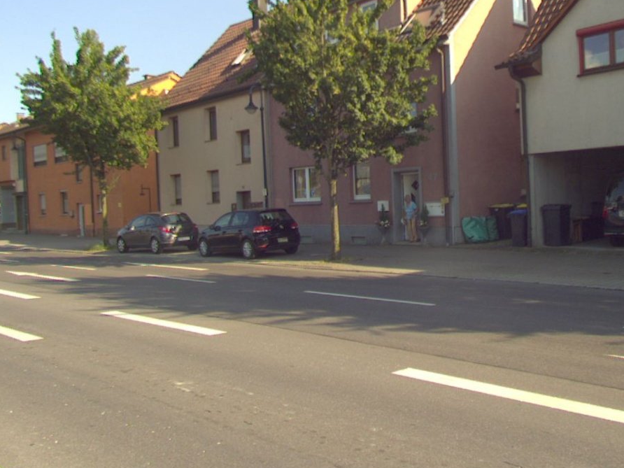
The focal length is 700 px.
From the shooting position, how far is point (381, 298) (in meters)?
11.6

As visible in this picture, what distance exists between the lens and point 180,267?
67.4 ft

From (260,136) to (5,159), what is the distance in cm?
3005

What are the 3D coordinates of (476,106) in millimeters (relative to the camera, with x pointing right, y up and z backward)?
(4943, 3717, -20563)

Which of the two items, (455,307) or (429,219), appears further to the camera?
(429,219)

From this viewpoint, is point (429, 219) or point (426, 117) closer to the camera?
point (426, 117)

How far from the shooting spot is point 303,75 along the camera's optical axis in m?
19.2

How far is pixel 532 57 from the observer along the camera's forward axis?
16.9 m

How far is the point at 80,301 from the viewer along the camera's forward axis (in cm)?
1280

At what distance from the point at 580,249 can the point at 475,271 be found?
3478mm

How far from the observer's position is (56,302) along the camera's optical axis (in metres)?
12.7

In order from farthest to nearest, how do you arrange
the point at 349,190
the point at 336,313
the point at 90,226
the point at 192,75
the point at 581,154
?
the point at 90,226
the point at 192,75
the point at 349,190
the point at 581,154
the point at 336,313

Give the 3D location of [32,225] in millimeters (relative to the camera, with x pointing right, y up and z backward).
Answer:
(-18406, 567, -47934)

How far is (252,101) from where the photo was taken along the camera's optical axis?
2749 cm

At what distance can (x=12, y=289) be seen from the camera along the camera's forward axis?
15.6m

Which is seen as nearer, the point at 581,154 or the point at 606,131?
the point at 606,131

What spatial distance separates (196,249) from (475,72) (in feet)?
34.5

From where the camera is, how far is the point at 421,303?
35.1 ft

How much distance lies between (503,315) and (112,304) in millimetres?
6524

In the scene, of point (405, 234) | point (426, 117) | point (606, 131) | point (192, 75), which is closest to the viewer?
point (606, 131)

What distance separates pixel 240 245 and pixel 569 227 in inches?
376

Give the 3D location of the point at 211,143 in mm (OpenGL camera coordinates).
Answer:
(-4233, 3784, -30016)

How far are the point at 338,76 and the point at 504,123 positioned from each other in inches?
253
